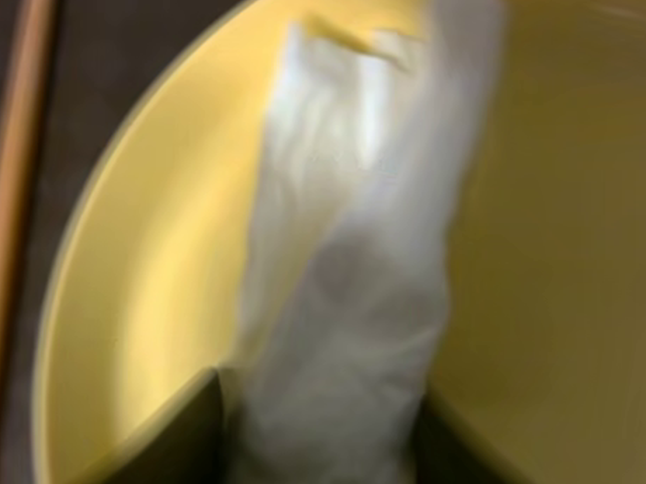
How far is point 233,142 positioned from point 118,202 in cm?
2.8

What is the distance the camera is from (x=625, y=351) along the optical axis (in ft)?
0.325

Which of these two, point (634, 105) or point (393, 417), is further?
point (634, 105)

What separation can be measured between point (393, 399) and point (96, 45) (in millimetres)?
115

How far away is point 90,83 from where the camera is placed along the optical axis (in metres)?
0.117

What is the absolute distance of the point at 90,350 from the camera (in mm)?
98

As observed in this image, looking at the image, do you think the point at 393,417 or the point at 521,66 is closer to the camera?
the point at 393,417

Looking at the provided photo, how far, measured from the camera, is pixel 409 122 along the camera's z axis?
94 mm

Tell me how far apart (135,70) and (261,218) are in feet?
0.179

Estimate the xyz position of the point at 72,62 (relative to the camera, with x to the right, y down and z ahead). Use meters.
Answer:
(-0.067, -0.048, 0.118)

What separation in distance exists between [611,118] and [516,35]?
2.8 cm

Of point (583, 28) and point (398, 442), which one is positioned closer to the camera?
point (398, 442)

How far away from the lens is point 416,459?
6.8cm

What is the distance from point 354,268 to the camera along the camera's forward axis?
9.1 cm

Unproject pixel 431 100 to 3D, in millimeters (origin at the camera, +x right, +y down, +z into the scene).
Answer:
(22, -29, 95)

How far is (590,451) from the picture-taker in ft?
0.320

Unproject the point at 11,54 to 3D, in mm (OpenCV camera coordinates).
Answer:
(-86, -52, 120)

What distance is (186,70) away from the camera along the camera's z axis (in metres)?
0.093

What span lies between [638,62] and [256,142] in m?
0.088

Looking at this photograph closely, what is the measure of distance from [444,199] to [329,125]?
1.12 inches

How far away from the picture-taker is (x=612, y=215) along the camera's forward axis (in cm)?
10.2
